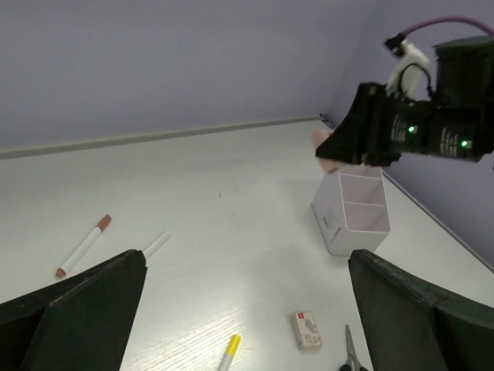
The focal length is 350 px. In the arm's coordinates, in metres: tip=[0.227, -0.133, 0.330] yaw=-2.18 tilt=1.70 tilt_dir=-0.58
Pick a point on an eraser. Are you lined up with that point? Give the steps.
Eraser: pixel (305, 328)
Going straight down, the gripper lands: below the picture
Error right in the picture ≈ 0.163 m
Error up in the picture ≈ 0.155 m
Picture right, in the arm's axes = (cos(yaw), sin(yaw)) = (cos(-2.18), sin(-2.18)) = (-0.572, -0.820)
Picture up, in the arm's axes = (-sin(yaw), cos(yaw)) = (0.820, -0.572)
Move = error right · picture right + error up · picture up = 0.163 · (-0.572, -0.820) + 0.155 · (0.820, -0.572) = (0.034, -0.222) m
Target = tip + move = (0.227, -0.133) + (0.034, -0.222) = (0.261, -0.355) m
Length of the move = √(0.034² + (-0.222)²) = 0.225 m
Lined up (within 0.02 m)? 0.225 ≥ 0.02, so no
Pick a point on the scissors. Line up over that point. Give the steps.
Scissors: pixel (352, 368)
Going straight down, the gripper lands: below the picture
Error right in the picture ≈ 0.234 m
Error up in the picture ≈ 0.110 m
Picture right, in the arm's axes = (cos(yaw), sin(yaw)) = (cos(-2.18), sin(-2.18)) = (-0.572, -0.820)
Picture up, in the arm's axes = (-sin(yaw), cos(yaw)) = (0.820, -0.572)
Move = error right · picture right + error up · picture up = 0.234 · (-0.572, -0.820) + 0.110 · (0.820, -0.572) = (-0.044, -0.255) m
Target = tip + move = (0.227, -0.133) + (-0.044, -0.255) = (0.183, -0.388) m
Length of the move = √((-0.044)² + (-0.255)²) = 0.259 m
Lined up to begin with (within 0.02 m)? 0.259 ≥ 0.02, so no
